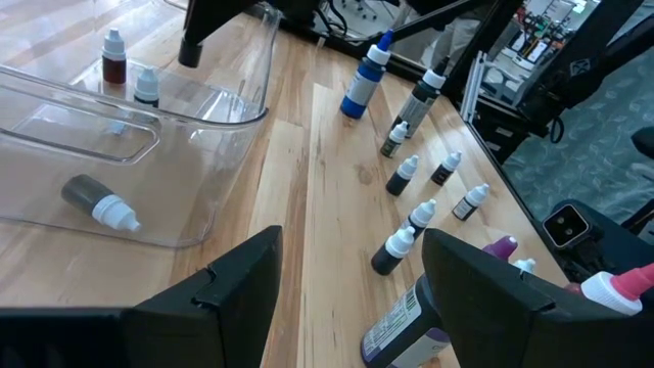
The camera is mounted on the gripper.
(1) From this vantage point, how far off is point [128, 297]?
(a) 9.2 centimeters
(b) 4.7 centimeters
(c) 18.1 centimeters
(d) 35.4 centimeters
Solution: c
(2) Hey, which is nearer the camera, point [557, 176] or point [220, 85]?
(a) point [220, 85]
(b) point [557, 176]
Solution: a
(3) how far behind point [194, 21], depth-wise, is point [472, 121]?
(a) 363.1 centimeters
(b) 174.4 centimeters
(c) 83.8 centimeters
(d) 40.3 centimeters
Solution: d
(4) Can you tell how far point [50, 93] is from the camera?
(a) 12.6 centimeters
(b) 43.6 centimeters
(c) 81.2 centimeters
(d) 23.4 centimeters
Solution: a
(5) What depth would a depth sensor at the camera report for point [413, 297]?
(a) 6.2 centimeters
(b) 10.4 centimeters
(c) 29.2 centimeters
(d) 17.4 centimeters
Solution: d
(6) Can you measure point [194, 21] to point [472, 121]?
(a) 57.0 centimeters
(b) 26.5 centimeters
Solution: a
(7) how far away is point [413, 297] from point [128, 297]
(a) 15.5 centimeters
(b) 22.5 centimeters
Solution: a
